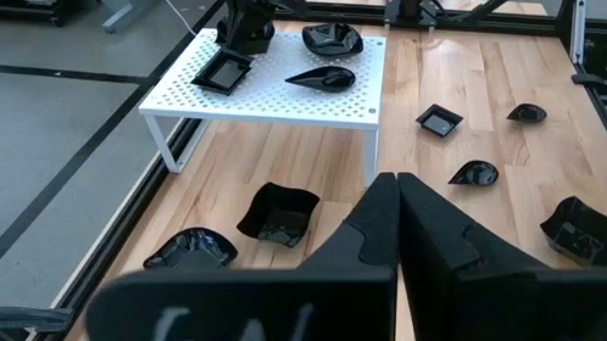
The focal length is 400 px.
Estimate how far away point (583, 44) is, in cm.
85.9
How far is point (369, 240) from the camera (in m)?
0.067
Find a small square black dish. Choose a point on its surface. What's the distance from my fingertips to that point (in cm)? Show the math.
Where the fingertips would meet: pixel (399, 194), depth ~ 11.0 cm
Small square black dish: pixel (439, 121), depth ~ 69.4 cm
Forward = object depth - fingertip depth = 69.4 - 11.0 = 58.4 cm
Right of the fingertips ~ 12.4 cm
Down from the fingertips ~ -2.7 cm
Straight-line distance = sqrt(forward**2 + right**2 + down**2) = sqrt(58.4**2 + 12.4**2 + (-2.7)**2) = 59.8 cm
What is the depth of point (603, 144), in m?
0.666
